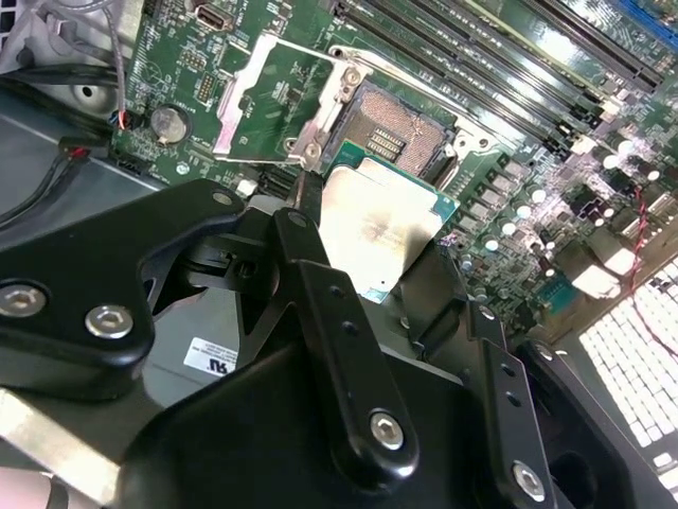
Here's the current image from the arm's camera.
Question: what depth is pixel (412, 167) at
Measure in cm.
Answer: 24.4cm

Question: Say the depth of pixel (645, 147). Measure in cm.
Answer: 23.1cm

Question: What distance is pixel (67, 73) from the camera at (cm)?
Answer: 24.1cm

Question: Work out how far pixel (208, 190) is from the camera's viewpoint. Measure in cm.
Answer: 10.4cm

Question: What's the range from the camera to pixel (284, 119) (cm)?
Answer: 23.6cm

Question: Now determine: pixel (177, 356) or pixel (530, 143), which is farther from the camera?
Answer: pixel (530, 143)

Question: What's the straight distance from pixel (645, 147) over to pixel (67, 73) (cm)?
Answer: 33.2cm

